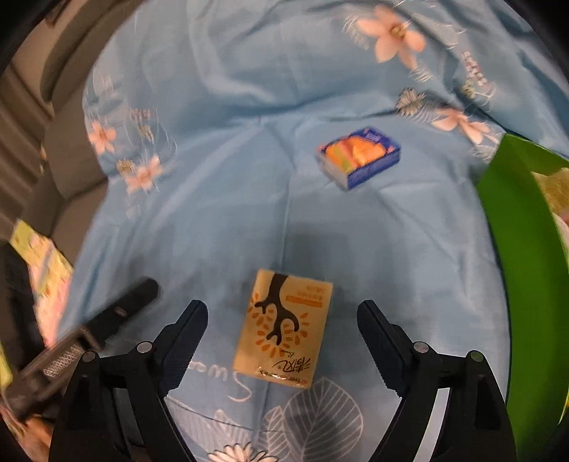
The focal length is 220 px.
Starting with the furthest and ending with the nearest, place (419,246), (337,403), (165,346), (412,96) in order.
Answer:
(412,96)
(419,246)
(337,403)
(165,346)

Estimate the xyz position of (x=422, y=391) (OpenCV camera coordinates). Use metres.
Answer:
(0.045, 0.048, 0.048)

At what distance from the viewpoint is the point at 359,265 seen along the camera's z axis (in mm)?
161

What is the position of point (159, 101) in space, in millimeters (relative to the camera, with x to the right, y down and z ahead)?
(-227, -259, 293)

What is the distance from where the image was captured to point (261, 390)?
0.139m

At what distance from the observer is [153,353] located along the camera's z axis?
6.6 cm

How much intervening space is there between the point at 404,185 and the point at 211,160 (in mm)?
266

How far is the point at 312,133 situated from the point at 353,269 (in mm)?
194

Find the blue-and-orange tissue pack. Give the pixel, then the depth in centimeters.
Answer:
(361, 156), 18.1 centimeters

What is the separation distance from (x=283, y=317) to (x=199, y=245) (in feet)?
0.462

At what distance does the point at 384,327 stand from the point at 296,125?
11.33 inches

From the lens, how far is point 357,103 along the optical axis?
248 mm

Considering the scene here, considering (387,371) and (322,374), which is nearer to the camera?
(387,371)

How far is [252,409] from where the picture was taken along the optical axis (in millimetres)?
132

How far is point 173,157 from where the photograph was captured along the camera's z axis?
0.375m

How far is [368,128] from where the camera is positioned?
199mm

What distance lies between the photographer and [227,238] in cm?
21.9

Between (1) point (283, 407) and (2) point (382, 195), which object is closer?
(1) point (283, 407)

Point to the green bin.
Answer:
(519,249)

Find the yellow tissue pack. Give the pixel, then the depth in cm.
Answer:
(285, 327), 12.6 cm
